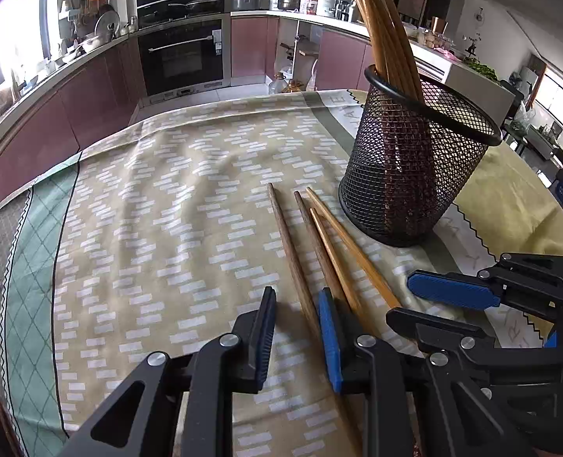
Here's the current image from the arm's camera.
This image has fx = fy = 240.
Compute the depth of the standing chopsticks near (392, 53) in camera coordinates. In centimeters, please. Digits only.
10.7

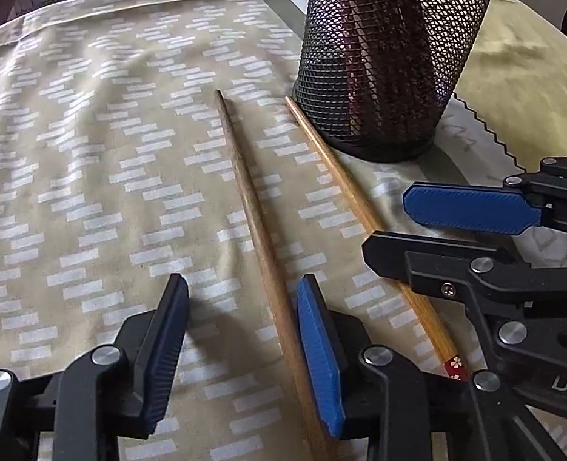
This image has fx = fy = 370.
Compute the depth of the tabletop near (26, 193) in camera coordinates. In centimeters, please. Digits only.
14.0

